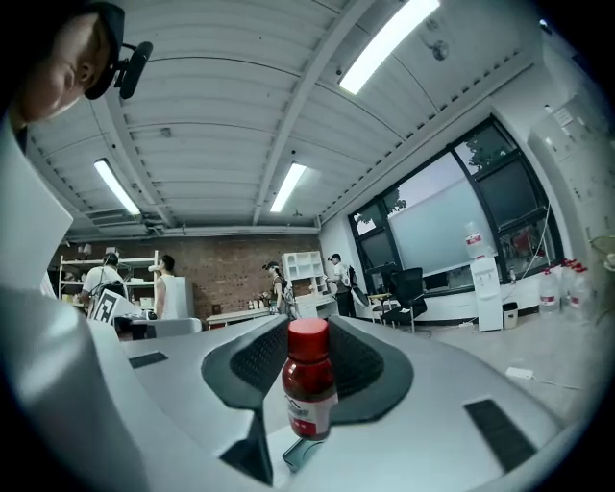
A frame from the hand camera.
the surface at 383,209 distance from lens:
2916 millimetres
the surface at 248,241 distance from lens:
3575 millimetres
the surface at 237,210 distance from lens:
3181 millimetres
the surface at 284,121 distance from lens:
1300 millimetres
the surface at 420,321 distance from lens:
1960 millimetres
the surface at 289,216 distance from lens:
4008 millimetres
